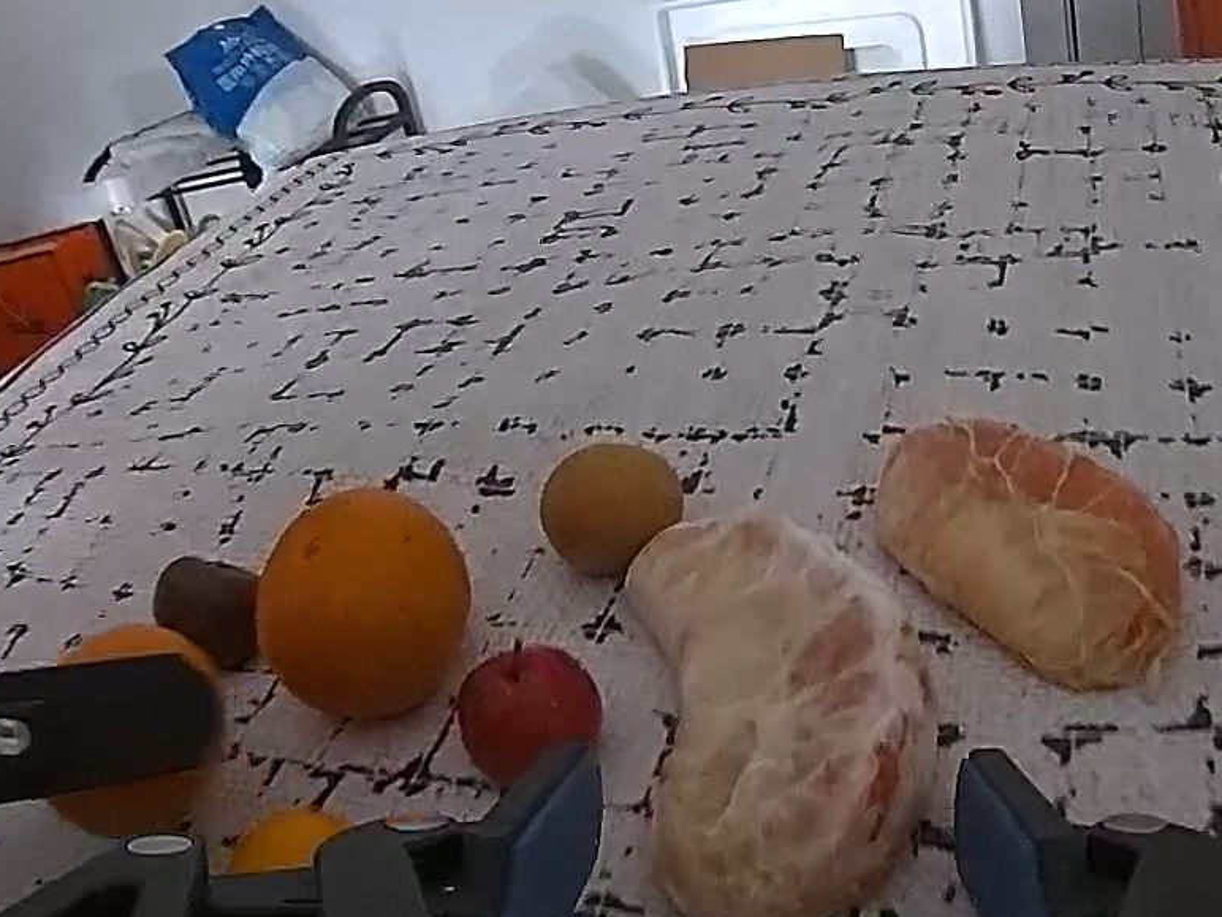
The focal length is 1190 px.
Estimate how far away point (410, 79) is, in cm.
183.8
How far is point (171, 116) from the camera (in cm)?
194.7
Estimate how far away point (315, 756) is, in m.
0.203
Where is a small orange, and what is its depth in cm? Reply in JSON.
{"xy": [366, 580], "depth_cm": 19.5}
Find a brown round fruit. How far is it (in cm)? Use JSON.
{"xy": [613, 494], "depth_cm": 22.6}
